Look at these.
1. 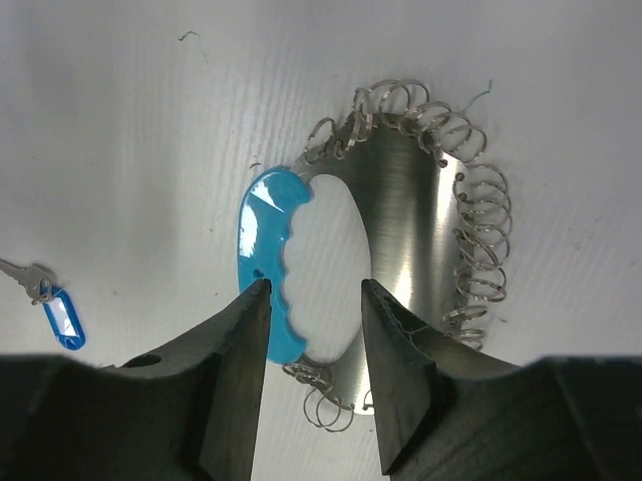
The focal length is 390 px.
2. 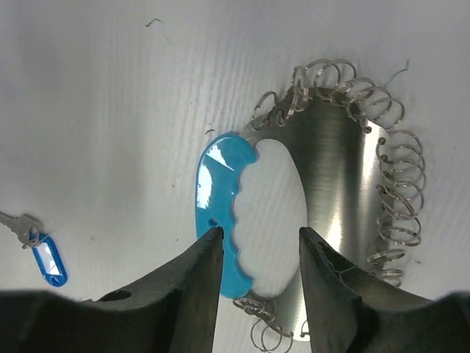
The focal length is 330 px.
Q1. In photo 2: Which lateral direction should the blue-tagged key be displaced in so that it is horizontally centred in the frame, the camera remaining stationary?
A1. right

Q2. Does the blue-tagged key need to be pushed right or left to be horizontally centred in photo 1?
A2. right

